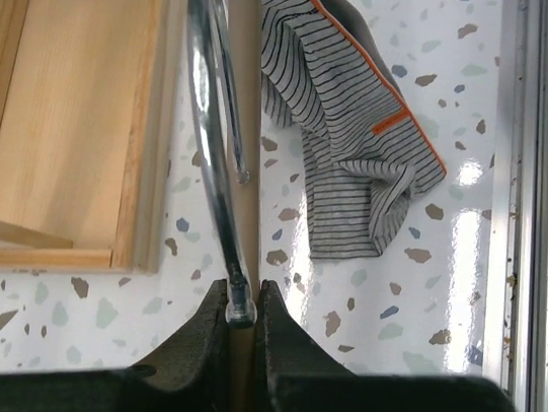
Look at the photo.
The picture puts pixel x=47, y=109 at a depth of 457 mm.
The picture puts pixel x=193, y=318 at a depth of 103 mm.
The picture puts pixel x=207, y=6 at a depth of 79 mm.
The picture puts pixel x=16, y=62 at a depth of 488 mm.
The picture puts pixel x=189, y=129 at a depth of 413 mm.
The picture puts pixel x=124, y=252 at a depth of 332 mm.
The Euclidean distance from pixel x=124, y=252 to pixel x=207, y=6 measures 289 mm.
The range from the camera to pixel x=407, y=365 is 304 mm.
